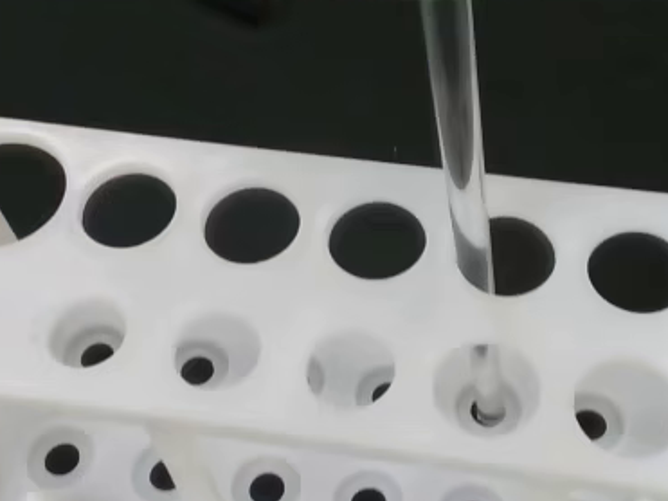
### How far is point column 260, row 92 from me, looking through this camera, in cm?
Close to 38.5 centimetres.

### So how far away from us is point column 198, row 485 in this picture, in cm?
Looks like 25.5 centimetres.

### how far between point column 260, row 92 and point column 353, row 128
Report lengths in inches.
~1.4 inches

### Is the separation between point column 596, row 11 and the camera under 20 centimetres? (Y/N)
N

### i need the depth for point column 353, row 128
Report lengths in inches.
The depth is 14.7 inches.

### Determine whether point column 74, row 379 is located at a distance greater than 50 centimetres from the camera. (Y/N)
N

